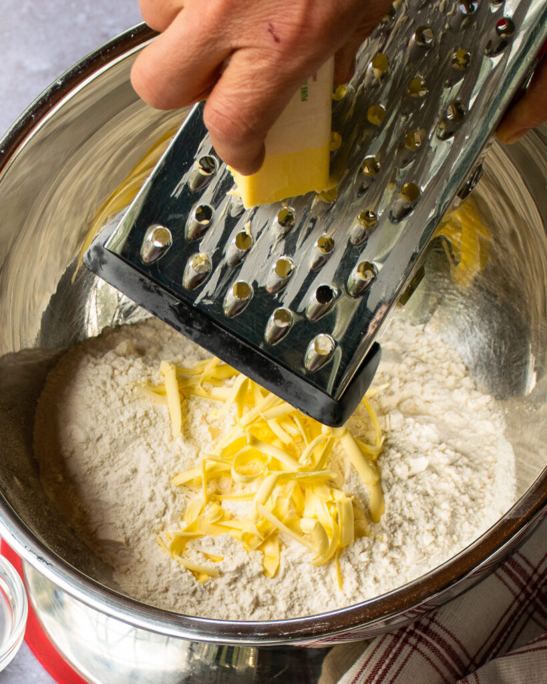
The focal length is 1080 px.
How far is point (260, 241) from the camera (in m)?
0.471
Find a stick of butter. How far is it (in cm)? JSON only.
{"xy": [295, 146], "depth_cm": 43.6}
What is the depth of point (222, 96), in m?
0.384
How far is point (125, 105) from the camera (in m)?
0.570
